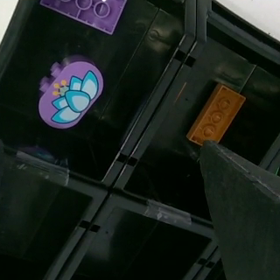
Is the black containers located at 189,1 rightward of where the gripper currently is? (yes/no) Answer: Yes.
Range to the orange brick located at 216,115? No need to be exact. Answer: ~35 centimetres.
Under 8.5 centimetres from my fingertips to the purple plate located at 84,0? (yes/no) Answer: No.
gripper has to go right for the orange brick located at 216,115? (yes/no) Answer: Yes.
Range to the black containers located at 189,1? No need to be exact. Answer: ~27 centimetres.
